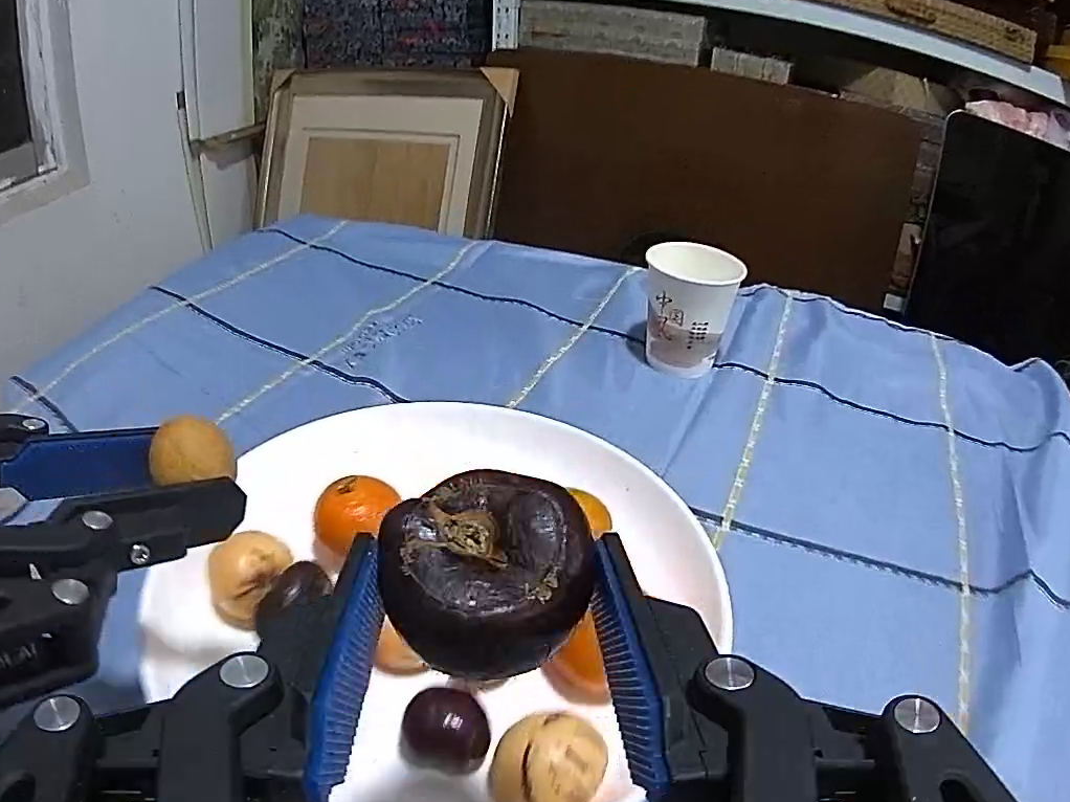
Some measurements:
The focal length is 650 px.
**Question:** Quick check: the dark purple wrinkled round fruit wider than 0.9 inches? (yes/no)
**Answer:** yes

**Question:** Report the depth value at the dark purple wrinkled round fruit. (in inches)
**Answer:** The camera sees the dark purple wrinkled round fruit at a depth of 4.2 inches.

